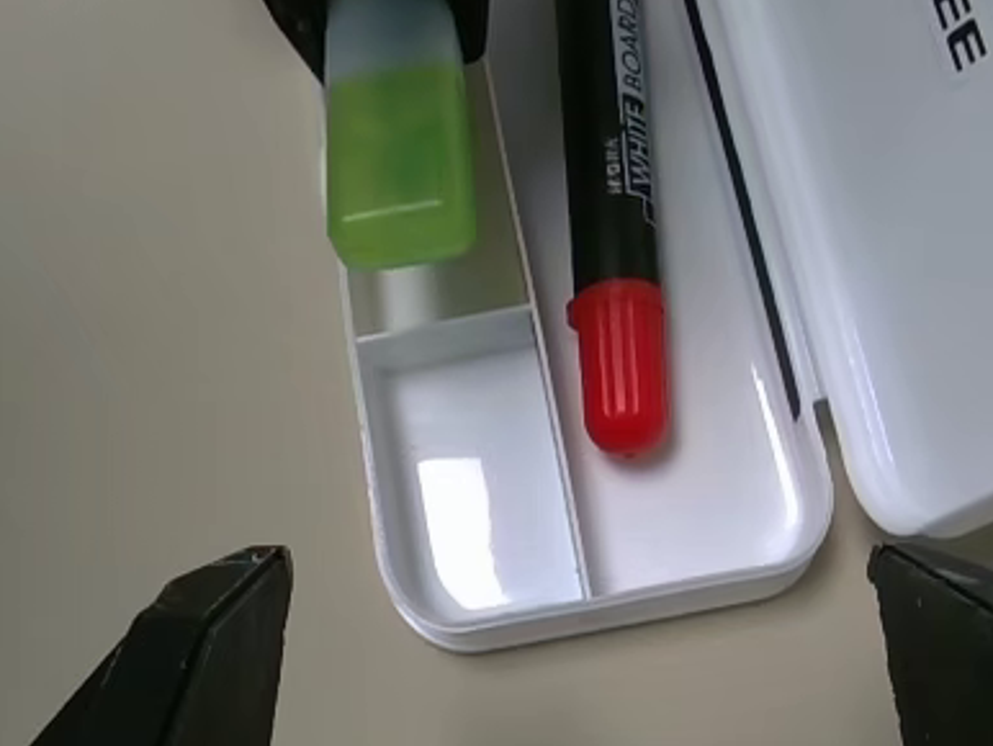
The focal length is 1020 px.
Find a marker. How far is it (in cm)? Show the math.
Pixel: (616, 312)
Endpoints: (568, 184), (650, 180)
Apparent size = √((650 - 568)² + (184 - 180)²) = 82 px
True size ≈ 1.6 cm
Depth = focal length · true size / apparent size = 1020 · 1.6 / 82 = 19.9 cm
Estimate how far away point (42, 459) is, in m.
0.21
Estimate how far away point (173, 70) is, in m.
0.24
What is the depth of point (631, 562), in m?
0.19
